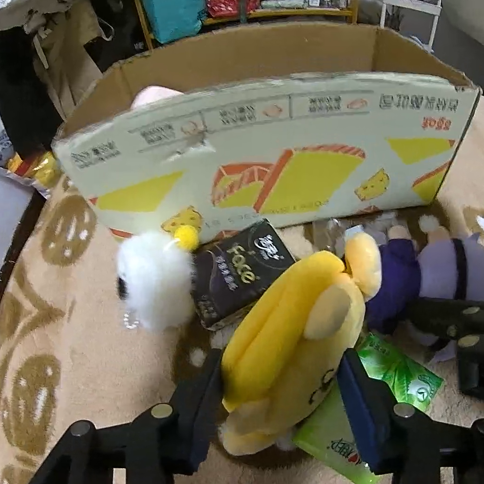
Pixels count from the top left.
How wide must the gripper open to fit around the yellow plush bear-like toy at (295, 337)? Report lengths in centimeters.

4.1 centimeters or so.

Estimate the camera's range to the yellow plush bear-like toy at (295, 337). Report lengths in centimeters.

Looks like 10.1 centimeters.

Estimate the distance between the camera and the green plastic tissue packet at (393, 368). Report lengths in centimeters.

Estimated at 13.9 centimeters.

